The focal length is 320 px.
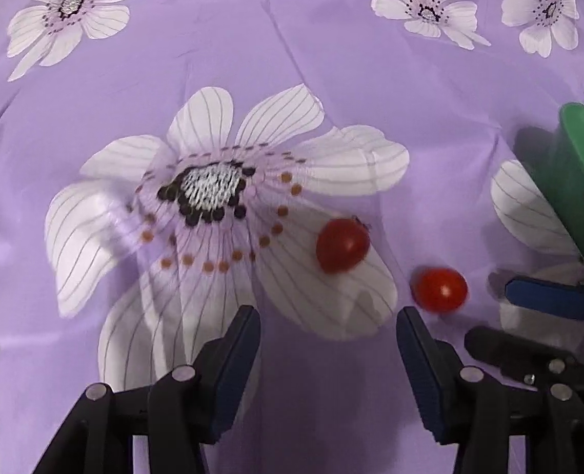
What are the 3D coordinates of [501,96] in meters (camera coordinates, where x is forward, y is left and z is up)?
(0.289, -0.246, 0.172)

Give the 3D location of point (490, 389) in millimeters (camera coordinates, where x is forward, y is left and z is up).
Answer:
(62, -50, -40)

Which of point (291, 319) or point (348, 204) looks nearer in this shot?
point (291, 319)

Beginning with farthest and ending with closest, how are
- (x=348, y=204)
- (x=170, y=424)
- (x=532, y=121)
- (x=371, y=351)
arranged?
(x=532, y=121)
(x=348, y=204)
(x=371, y=351)
(x=170, y=424)

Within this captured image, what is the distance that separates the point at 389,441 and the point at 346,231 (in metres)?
0.111

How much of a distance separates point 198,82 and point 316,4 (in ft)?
0.815

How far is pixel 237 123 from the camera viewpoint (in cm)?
22.3

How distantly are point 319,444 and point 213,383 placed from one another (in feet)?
0.271

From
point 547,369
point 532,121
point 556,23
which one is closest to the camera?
point 547,369

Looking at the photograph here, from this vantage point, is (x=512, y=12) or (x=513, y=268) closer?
(x=513, y=268)

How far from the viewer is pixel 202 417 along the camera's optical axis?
0.068 m

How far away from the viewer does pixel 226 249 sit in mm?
168

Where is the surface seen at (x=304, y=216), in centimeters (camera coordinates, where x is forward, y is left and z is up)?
(17.6, -0.7, 1.2)

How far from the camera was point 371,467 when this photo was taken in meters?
0.118

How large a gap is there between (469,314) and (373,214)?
0.085 m

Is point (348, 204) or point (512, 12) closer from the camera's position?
point (348, 204)

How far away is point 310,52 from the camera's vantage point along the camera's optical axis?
291 millimetres

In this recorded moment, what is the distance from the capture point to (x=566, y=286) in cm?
11.6

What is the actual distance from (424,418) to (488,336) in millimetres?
67

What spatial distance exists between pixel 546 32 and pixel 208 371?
2.661 feet

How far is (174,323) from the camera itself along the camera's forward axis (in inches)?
5.84

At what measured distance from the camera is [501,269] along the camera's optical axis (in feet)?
0.563

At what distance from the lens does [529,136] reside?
0.251 metres
